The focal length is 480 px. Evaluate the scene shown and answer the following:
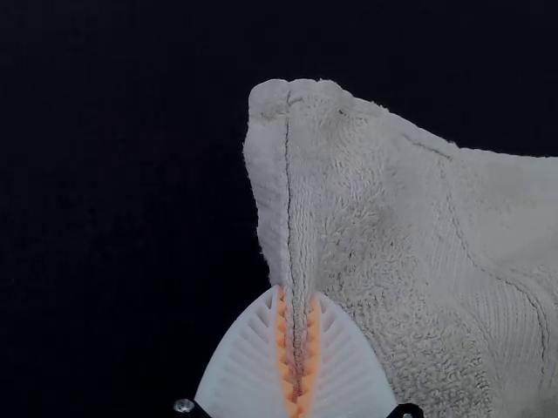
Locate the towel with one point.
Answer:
(374, 227)

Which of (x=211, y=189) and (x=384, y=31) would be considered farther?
(x=384, y=31)

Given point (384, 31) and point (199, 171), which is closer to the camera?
point (199, 171)

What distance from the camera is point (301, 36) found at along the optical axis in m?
0.239

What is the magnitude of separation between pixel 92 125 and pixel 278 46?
0.102 meters

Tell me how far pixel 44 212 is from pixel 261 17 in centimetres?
15.3

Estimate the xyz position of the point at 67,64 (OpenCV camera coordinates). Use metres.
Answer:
(-0.124, -0.082, 0.215)

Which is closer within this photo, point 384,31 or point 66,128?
point 66,128

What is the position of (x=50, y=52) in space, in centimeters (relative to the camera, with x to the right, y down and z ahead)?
(-14.0, -9.2, 21.8)

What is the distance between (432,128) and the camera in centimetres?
22.0

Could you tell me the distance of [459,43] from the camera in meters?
0.256

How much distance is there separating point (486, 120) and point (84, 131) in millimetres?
199

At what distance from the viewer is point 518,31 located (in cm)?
27.5

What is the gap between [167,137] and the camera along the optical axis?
20.1cm

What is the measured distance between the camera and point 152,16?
0.236 metres

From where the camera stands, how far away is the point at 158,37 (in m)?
0.228

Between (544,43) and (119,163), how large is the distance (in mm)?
282

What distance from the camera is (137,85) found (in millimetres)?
212
